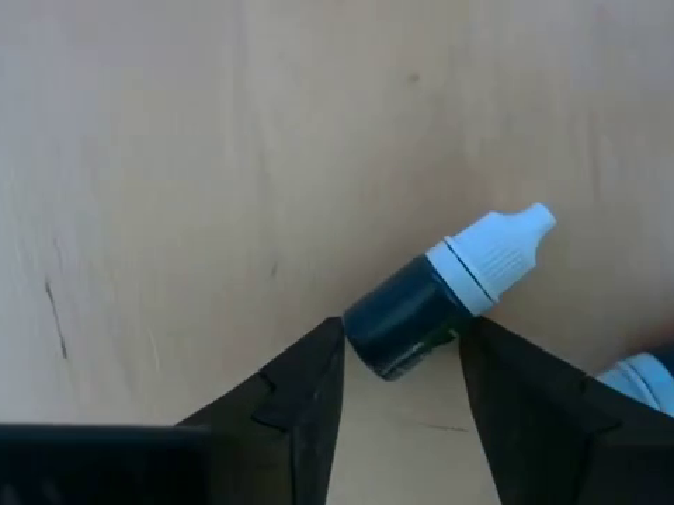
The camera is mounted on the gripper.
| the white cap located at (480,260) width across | 0.014 metres |
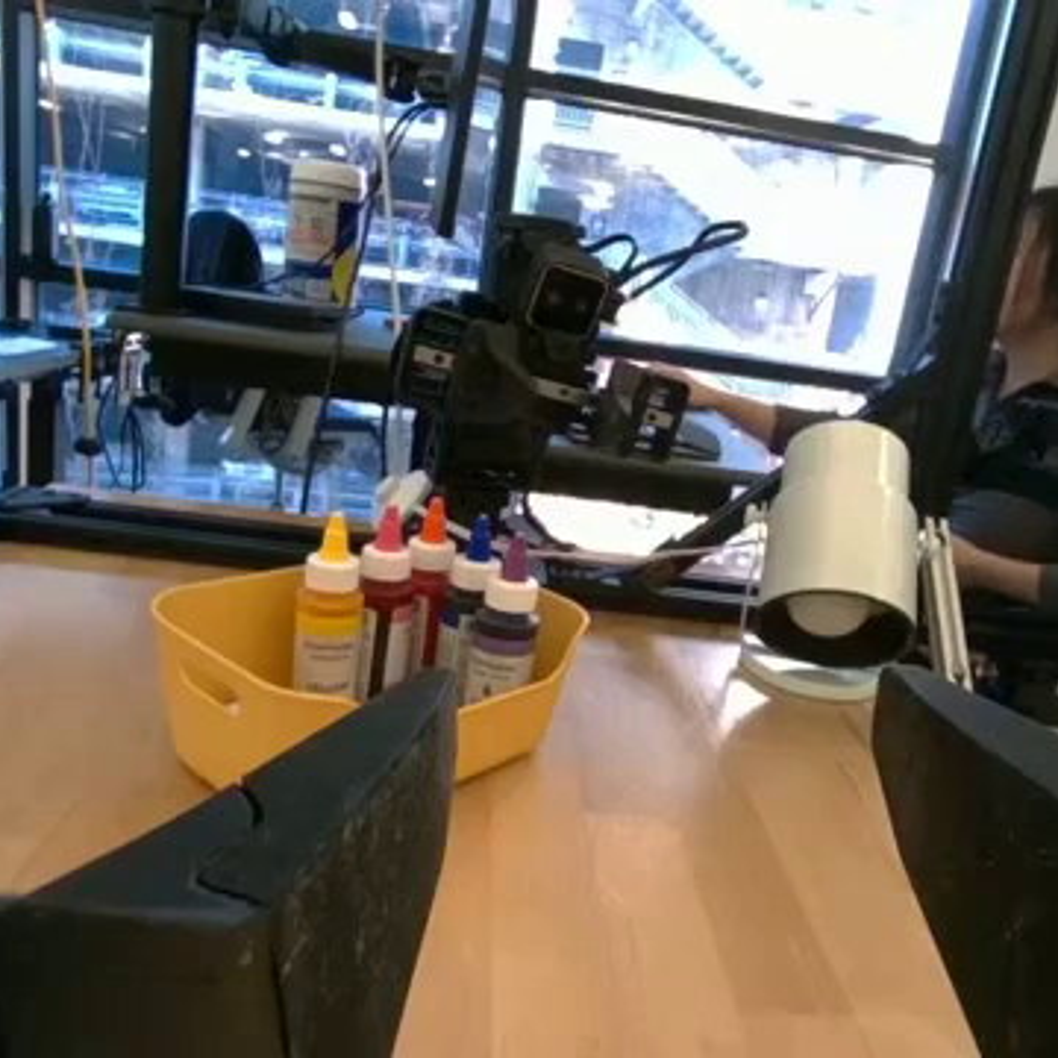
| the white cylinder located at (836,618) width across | 0.096 metres |
